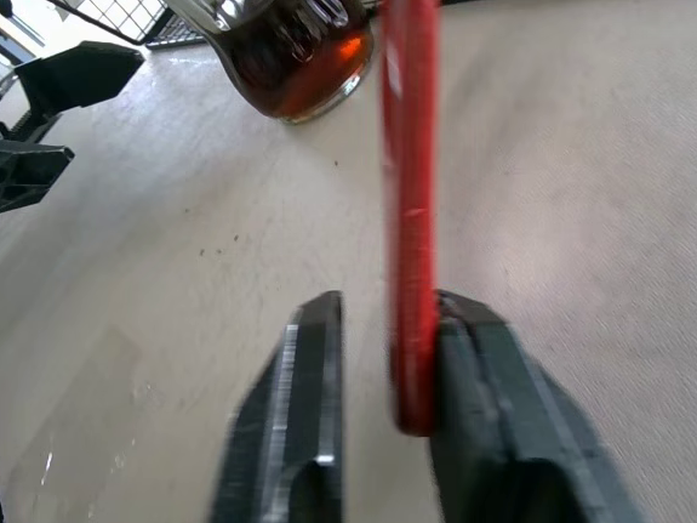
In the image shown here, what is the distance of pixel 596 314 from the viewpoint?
0.10 metres

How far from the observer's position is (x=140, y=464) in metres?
0.15

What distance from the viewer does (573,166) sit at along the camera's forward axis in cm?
12.1

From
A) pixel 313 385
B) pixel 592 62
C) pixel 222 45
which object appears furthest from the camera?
pixel 222 45

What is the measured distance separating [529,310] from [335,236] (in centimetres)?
7.0

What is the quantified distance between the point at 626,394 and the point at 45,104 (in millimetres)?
286

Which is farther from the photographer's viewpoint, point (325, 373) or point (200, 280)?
point (200, 280)

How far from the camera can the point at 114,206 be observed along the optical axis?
0.865 feet

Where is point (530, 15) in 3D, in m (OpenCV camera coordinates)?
(0.059, -0.080, 0.154)

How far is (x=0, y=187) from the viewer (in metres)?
0.20

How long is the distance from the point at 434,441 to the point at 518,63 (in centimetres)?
12.1

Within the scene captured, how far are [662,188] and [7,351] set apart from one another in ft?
0.96

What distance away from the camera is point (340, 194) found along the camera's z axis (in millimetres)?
167

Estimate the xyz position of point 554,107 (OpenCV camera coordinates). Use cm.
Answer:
(5.7, -4.3, 13.2)

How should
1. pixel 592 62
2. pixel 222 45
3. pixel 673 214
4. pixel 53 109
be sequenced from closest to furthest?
pixel 673 214
pixel 592 62
pixel 222 45
pixel 53 109

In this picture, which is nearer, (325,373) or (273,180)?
(325,373)

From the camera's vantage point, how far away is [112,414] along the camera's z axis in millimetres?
175

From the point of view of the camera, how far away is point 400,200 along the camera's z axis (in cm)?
7.5

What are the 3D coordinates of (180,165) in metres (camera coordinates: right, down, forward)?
(-0.088, -0.050, 0.246)

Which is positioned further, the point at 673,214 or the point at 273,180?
the point at 273,180

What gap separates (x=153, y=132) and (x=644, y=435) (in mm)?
289

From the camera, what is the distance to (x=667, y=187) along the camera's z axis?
0.11 metres

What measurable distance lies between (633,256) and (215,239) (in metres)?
0.15
